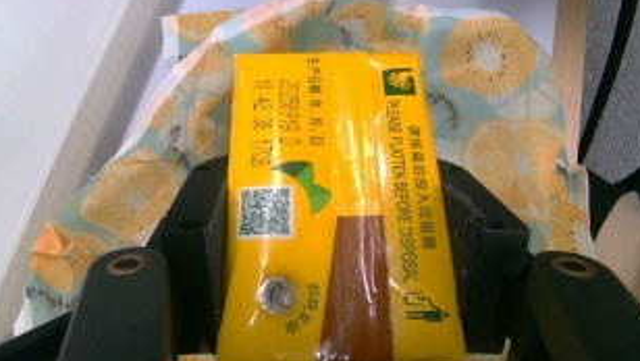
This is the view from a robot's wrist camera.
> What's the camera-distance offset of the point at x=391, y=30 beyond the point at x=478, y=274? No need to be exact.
It's 15 centimetres farther away.
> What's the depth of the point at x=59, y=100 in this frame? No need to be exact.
It's roughly 26 centimetres from the lens.
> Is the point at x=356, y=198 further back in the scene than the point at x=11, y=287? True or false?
false
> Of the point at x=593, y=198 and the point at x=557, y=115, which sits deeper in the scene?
the point at x=593, y=198
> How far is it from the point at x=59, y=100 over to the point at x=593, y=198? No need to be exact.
About 42 centimetres apart.
